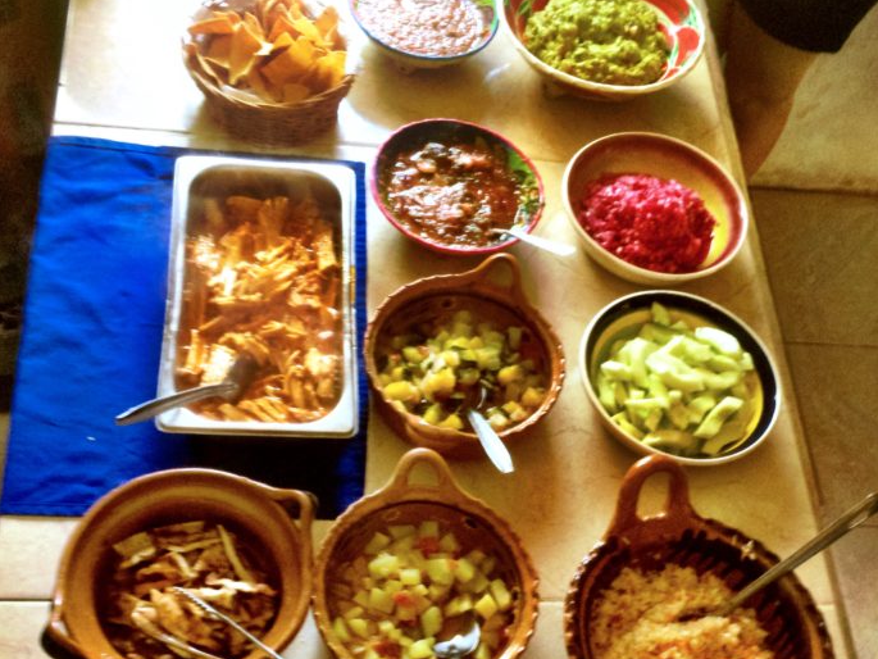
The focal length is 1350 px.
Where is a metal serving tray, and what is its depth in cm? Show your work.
Location: (190, 287)
Endpoints: (255, 157), (255, 435)
Span in pixels = 435 - 157 = 278 px
Real span ≈ 33.0 cm
Distance from the camera = focal length * real span / span in pixels = 1350 * 33.0 / 278 = 160.3 cm
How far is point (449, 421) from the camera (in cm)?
153.8
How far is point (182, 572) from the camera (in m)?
1.34
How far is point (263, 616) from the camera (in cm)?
134.7
